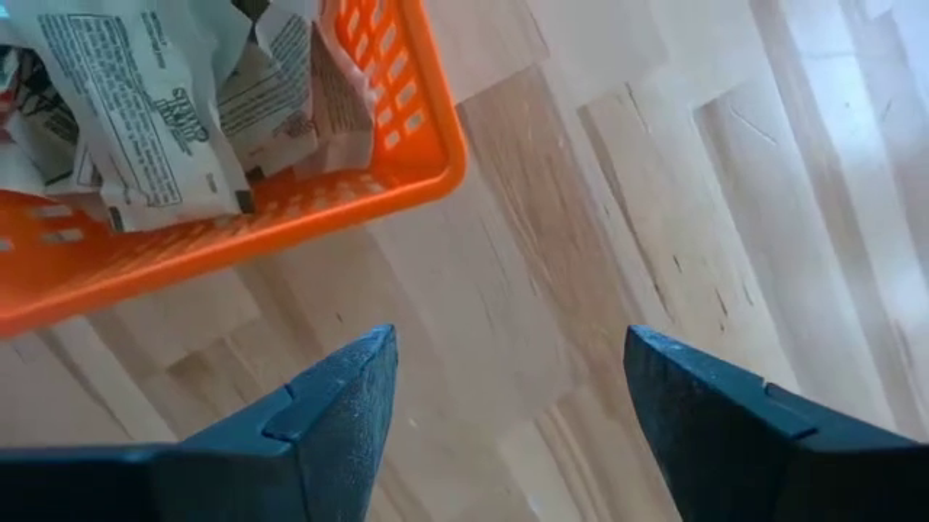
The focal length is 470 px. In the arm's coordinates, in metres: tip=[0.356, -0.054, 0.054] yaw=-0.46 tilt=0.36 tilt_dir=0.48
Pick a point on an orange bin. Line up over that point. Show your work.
Orange bin: at (76, 267)
Where the gripper would land: (460, 301)
Offset right in the picture ≈ -0.107 m
Offset up in the picture ≈ 0.016 m
Picture right, in the arm's axes = (cos(yaw), sin(yaw)) = (cos(-0.46), sin(-0.46)) = (0.896, -0.444)
Picture up, in the arm's axes = (-sin(yaw), cos(yaw)) = (0.444, 0.896)
Move = offset right · picture right + offset up · picture up = -0.107 · (0.896, -0.444) + 0.016 · (0.444, 0.896) = (-0.089, 0.062) m
New position = tip + move = (0.356, -0.054) + (-0.089, 0.062) = (0.267, 0.008) m
Length of the move = √((-0.089)² + 0.062²) = 0.108 m
Lined up already (within 0.02 m)? 0.108 ≥ 0.02, so no
